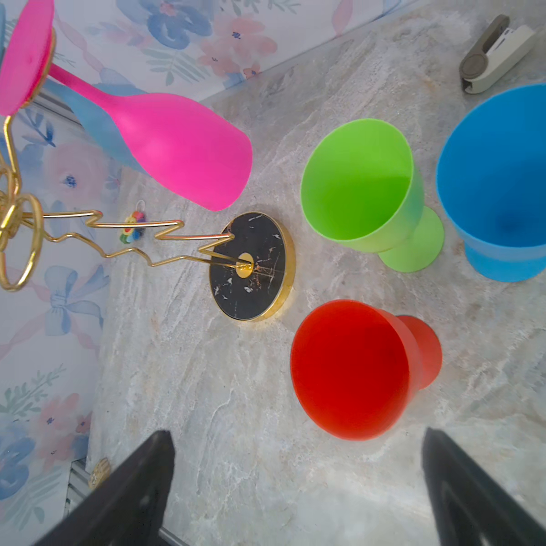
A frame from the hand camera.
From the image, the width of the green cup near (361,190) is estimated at 0.081 meters.
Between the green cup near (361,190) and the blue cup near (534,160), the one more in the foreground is the blue cup.
